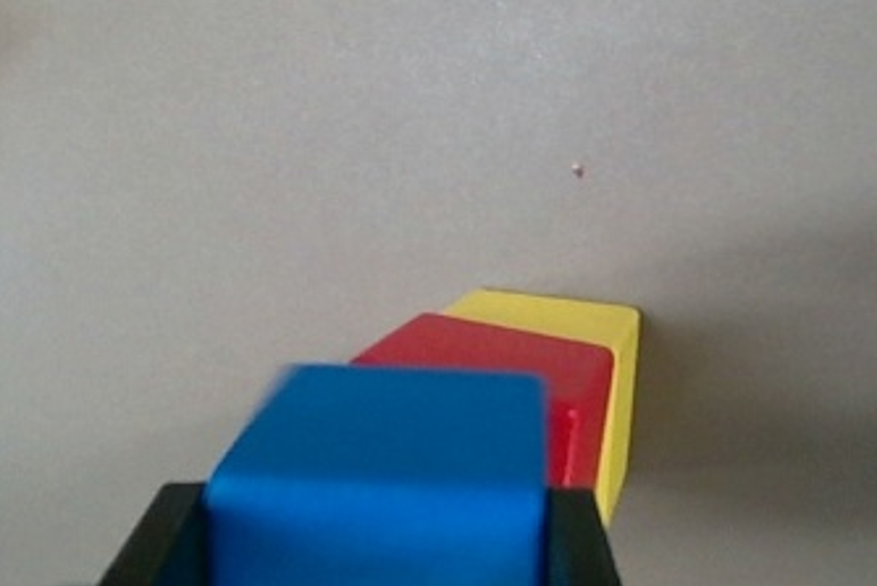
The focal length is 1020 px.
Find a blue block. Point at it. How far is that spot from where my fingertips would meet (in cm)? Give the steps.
Where the fingertips would meet: pixel (383, 542), depth ≈ 16.4 cm
Blue block: pixel (376, 497), depth ≈ 14.1 cm
Ahead = object depth - fingertip depth = 14.1 - 16.4 = -2.3 cm
Right of the fingertips ≈ 0.1 cm
Down from the fingertips ≈ -1.5 cm
Straight-line distance = √(ahead² + right² + down²) = √((-2.3)² + 0.1² + (-1.5)²) = 2.7 cm
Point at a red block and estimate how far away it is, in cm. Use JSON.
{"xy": [576, 371], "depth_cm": 21.2}
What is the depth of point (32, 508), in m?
0.350
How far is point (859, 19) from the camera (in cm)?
26.4
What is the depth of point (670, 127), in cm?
27.9
